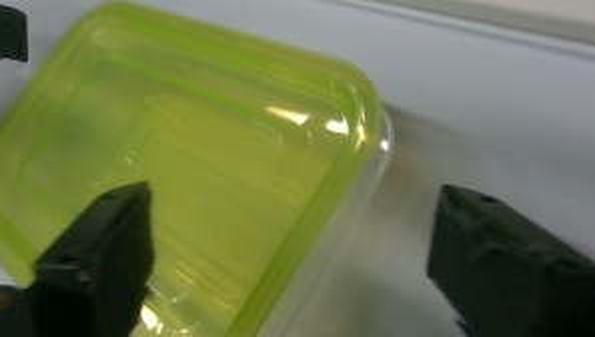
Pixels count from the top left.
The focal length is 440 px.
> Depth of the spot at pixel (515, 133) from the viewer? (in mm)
158 mm
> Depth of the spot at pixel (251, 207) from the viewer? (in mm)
176 mm
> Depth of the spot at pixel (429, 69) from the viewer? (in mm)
180 mm
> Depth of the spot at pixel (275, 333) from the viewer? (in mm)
151 mm
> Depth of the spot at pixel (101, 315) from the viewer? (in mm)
64 mm
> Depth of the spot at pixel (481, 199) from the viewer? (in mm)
91 mm
